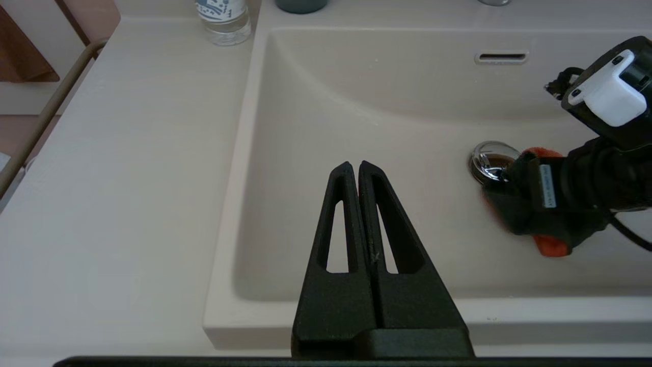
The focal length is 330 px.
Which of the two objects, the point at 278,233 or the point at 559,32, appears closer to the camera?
the point at 278,233

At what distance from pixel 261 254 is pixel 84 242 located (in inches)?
7.96

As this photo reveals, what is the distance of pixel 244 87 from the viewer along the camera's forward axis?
438 millimetres

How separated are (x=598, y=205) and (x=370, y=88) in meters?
0.288

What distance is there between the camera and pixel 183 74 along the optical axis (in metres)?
0.453

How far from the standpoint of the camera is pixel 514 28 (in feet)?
1.352

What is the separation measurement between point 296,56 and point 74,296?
0.354 meters

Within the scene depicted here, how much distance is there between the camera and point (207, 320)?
0.212 meters

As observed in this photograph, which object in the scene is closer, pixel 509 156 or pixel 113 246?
pixel 113 246

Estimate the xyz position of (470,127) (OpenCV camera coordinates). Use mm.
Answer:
(213, -89, 490)

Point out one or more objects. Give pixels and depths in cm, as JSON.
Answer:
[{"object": "chrome drain plug", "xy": [489, 158], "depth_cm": 44.1}, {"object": "towel", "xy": [529, 214], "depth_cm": 36.6}]

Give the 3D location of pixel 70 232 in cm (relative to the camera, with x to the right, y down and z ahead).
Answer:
(-26.7, 4.7, 34.0)

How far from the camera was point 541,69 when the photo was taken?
0.442 meters

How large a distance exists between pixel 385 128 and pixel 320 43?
0.146 m

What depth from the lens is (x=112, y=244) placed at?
334mm

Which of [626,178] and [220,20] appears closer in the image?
[626,178]

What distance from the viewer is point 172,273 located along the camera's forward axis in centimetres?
31.9

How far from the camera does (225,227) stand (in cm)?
24.6
